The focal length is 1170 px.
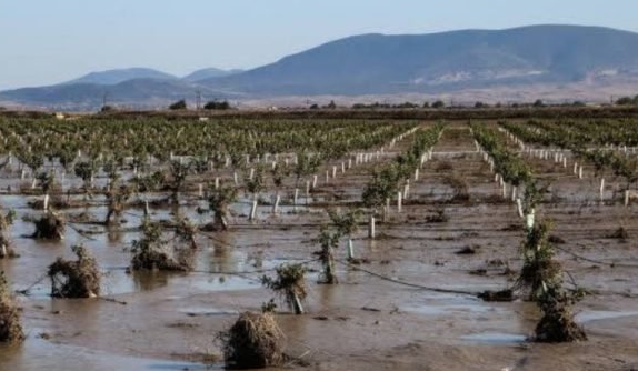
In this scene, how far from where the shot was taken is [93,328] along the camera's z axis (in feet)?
45.1

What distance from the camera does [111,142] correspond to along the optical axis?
181ft

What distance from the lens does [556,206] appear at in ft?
93.0

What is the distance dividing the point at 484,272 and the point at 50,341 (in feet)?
25.1

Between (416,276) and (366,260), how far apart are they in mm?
1640

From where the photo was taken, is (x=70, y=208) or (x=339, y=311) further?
(x=70, y=208)

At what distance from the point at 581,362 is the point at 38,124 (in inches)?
2597

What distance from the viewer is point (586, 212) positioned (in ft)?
88.3

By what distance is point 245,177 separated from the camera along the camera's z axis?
3266 cm

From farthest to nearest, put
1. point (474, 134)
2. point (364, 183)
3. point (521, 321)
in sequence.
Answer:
point (474, 134) > point (364, 183) > point (521, 321)

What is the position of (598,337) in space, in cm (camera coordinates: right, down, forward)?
(313, 170, 1307)

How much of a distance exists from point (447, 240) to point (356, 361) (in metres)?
10.5

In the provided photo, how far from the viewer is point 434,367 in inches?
462

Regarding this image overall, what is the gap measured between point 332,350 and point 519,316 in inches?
120

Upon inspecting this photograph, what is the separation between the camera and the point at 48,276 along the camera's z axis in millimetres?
16004

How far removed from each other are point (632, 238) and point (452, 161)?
25202mm

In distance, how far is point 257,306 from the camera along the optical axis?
49.7 feet

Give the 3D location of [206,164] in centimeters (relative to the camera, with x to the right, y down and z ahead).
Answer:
(-364, -66, 3761)

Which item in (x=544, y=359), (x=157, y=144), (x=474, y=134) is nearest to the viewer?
(x=544, y=359)

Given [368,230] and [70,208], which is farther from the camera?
[70,208]

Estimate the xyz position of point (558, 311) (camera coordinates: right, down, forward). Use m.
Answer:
(2.61, 1.38, 12.72)

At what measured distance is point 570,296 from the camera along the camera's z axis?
1395 cm

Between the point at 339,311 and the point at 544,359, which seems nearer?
the point at 544,359
